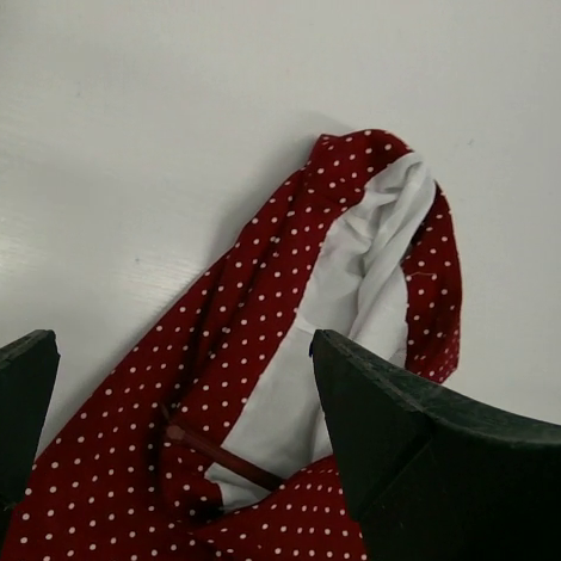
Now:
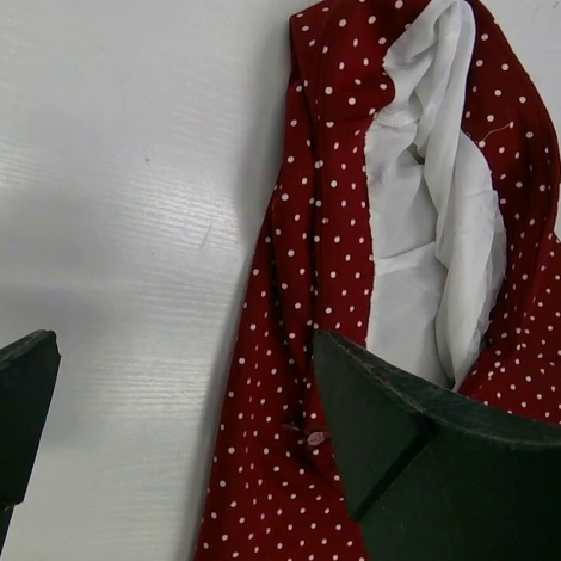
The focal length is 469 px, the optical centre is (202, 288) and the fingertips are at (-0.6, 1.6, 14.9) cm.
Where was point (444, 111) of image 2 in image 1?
[392, 243]
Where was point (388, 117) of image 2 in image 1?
[353, 217]
